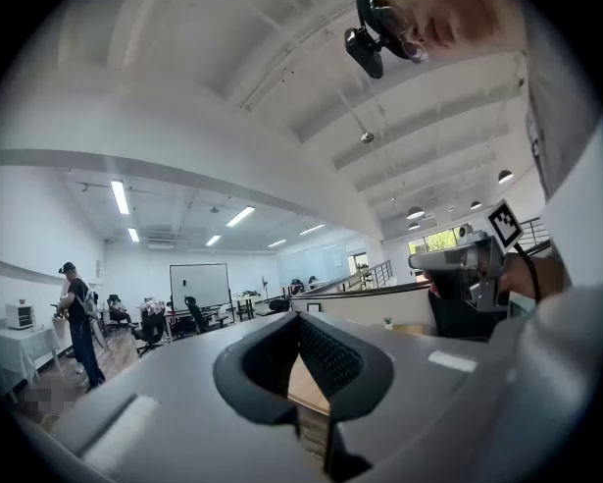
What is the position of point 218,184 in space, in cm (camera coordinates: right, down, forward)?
(-78.3, -54.4, 123.8)

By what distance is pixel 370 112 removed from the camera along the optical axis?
2.204 meters

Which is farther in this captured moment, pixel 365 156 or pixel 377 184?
pixel 377 184

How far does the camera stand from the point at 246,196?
5.146ft

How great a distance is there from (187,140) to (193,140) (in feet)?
0.193

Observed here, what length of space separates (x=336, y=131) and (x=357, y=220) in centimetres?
239.5

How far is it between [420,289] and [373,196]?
5561 millimetres

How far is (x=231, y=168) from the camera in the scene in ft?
4.282

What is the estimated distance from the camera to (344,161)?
3.565 m

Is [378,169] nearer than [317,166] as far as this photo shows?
No

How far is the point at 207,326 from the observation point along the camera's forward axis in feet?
6.886

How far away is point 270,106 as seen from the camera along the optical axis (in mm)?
1731

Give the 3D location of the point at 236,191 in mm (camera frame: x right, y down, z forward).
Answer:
(-676, -521, 1436)

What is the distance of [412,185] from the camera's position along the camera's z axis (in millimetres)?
4657

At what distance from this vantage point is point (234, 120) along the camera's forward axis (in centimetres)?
142.9

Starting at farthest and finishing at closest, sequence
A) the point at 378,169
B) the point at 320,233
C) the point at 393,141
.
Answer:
1. the point at 320,233
2. the point at 378,169
3. the point at 393,141

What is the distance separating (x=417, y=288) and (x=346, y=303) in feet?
1.902

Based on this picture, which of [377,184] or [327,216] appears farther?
[377,184]

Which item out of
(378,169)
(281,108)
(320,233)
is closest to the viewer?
(281,108)

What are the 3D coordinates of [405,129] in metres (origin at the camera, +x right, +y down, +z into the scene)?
(2.409, -2.613, 2.534)

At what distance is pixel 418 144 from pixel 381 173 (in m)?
1.478

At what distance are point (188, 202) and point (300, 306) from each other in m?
3.998

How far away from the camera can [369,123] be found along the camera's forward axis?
2.482 meters
